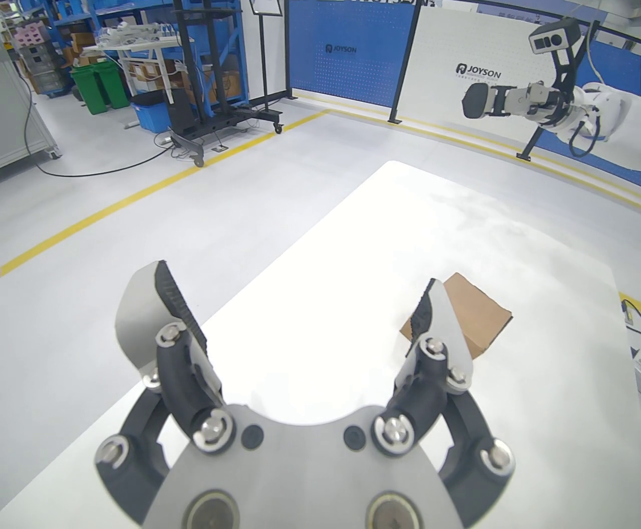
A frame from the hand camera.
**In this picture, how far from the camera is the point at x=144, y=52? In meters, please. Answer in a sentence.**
In this image, the depth of the point at x=144, y=52 is roughly 2.00m.

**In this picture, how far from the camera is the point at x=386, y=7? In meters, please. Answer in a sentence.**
In this image, the depth of the point at x=386, y=7 is roughly 2.18m.

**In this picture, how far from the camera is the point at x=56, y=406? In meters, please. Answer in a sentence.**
In this image, the depth of the point at x=56, y=406 is roughly 0.75m.

